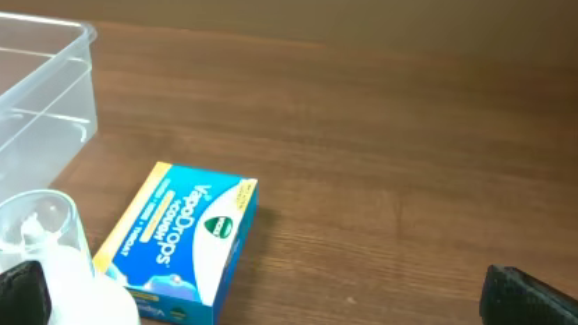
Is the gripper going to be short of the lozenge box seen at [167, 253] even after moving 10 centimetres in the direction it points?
yes

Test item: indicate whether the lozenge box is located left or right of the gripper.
Left, I think.

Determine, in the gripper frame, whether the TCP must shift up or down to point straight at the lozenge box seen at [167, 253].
You'd move down.

